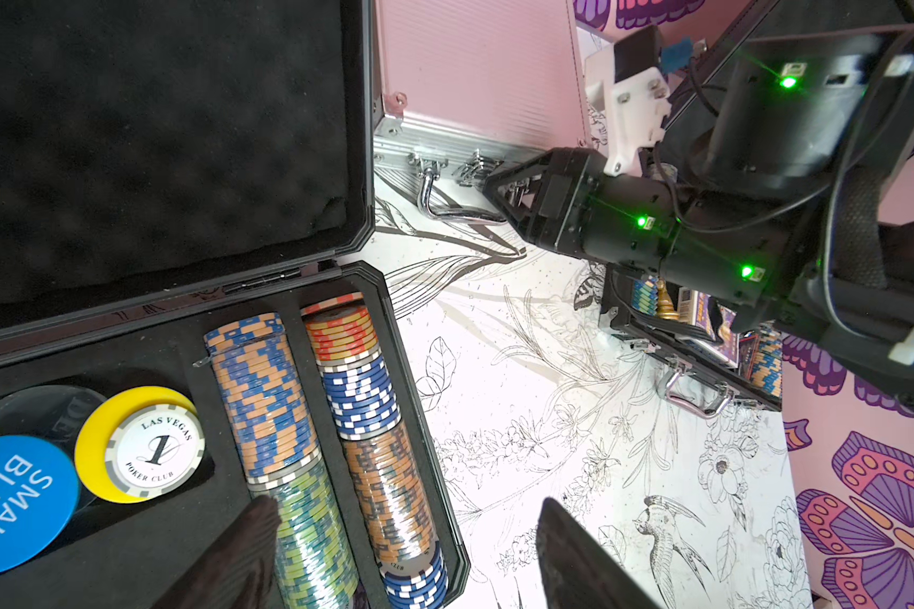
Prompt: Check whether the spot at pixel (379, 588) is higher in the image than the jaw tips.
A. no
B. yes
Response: A

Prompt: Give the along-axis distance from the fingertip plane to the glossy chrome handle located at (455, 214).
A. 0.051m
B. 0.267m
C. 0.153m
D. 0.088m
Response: B

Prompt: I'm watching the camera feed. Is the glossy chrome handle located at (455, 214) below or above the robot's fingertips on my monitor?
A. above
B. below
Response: A

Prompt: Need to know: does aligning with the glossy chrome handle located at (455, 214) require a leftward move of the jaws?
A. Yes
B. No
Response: B

